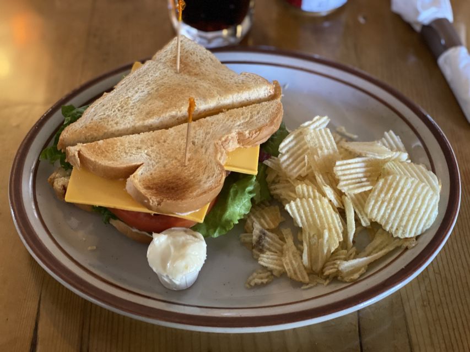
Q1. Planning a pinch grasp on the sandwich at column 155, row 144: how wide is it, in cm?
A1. 15.9 cm

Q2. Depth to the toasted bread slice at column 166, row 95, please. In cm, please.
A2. 49.3 cm

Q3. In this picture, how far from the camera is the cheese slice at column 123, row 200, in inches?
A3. 17.4 in

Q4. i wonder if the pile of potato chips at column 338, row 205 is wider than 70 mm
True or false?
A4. true

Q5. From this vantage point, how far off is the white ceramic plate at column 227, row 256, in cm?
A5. 46.6 cm

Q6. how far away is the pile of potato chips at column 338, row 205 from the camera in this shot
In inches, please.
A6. 18.5 in

